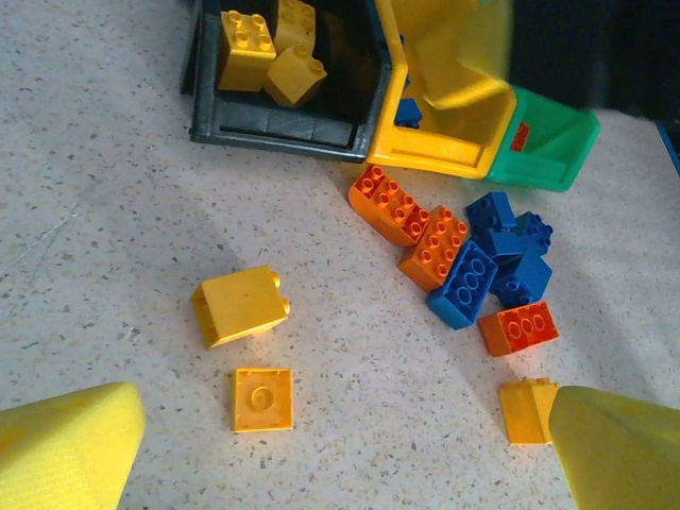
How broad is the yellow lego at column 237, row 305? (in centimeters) Close to 3.3 cm.
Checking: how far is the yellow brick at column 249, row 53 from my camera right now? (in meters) Around 0.267 m.
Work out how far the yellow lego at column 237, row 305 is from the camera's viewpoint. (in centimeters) The yellow lego at column 237, row 305 sits about 21.2 cm away.
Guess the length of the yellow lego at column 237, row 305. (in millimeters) 47 mm end to end.
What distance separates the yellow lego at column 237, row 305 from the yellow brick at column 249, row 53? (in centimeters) ~16.6 cm
